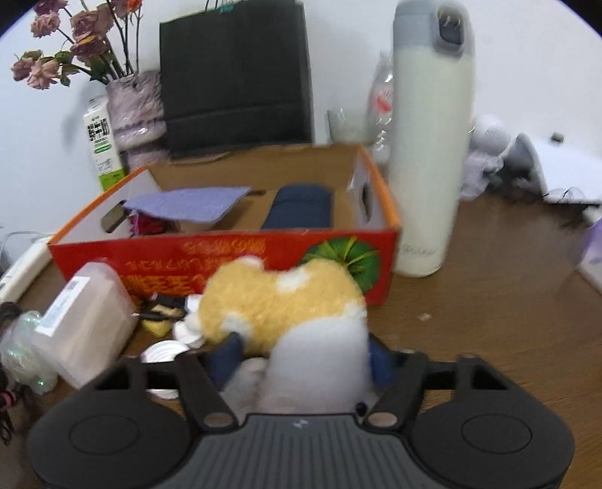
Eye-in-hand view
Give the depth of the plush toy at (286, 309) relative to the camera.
approx. 14.2 cm

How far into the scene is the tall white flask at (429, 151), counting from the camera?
approx. 16.6 cm

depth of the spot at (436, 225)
approx. 20.0 cm

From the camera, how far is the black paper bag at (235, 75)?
approx. 34.4 cm

